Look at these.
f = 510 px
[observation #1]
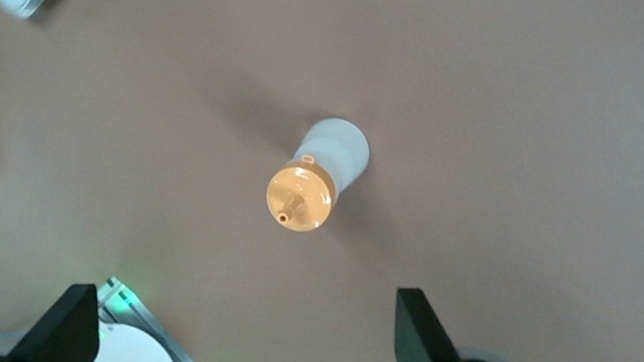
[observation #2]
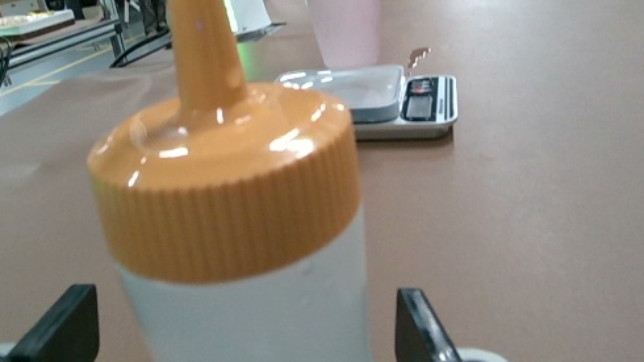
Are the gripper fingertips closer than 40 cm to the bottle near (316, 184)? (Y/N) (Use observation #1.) Y
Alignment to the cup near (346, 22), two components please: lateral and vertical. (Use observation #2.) Right 8.0 cm, then up 11.0 cm
